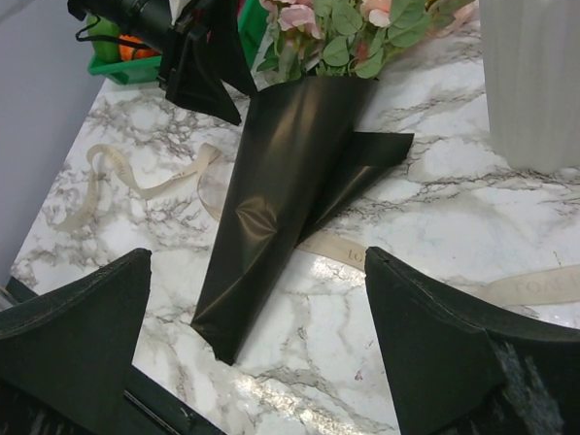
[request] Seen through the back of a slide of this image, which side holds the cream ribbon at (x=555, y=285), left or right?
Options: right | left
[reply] left
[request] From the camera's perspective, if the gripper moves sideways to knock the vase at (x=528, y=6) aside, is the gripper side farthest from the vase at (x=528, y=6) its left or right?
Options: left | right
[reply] left
